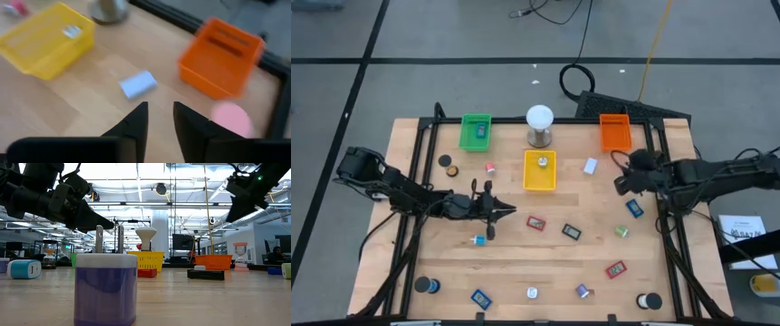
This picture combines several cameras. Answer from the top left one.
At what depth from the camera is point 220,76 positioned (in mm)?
307

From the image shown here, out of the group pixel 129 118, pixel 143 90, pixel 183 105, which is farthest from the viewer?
pixel 143 90

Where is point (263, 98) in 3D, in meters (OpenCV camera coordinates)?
(0.230, 0.033, 0.287)

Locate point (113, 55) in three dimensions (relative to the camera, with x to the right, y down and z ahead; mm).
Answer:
(-75, -61, 334)

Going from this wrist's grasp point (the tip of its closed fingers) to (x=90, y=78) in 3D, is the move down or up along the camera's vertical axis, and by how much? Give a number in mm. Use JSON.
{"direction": "up", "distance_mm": 27}

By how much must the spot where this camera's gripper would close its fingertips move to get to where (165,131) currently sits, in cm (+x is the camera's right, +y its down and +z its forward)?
(2.2, 6.9, 14.7)

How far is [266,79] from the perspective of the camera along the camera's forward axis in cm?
30.8

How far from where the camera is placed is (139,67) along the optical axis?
31.9cm

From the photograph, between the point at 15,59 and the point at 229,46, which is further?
the point at 229,46

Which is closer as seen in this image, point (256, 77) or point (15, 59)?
point (15, 59)

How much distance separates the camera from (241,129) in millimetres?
258

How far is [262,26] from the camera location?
129.0cm

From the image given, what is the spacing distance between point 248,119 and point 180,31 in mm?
246

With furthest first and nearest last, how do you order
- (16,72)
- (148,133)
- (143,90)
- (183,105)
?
1. (16,72)
2. (143,90)
3. (148,133)
4. (183,105)

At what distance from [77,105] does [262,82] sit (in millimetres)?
376

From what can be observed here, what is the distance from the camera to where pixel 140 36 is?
362mm

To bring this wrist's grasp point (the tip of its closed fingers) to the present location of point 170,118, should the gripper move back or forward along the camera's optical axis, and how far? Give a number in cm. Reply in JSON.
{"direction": "forward", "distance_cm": 15.8}

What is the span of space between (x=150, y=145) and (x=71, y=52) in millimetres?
232

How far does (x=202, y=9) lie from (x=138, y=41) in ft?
4.320

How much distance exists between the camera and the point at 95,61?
1.066ft

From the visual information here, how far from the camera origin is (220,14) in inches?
53.92

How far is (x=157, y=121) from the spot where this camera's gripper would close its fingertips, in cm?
16.4

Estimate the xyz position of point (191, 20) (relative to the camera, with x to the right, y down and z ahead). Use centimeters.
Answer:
(11.5, -15.9, 37.5)

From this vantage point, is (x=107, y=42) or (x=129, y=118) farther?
(x=107, y=42)

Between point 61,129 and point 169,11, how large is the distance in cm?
36.7

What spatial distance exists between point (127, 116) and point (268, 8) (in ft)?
6.342

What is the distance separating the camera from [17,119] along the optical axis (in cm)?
26.3
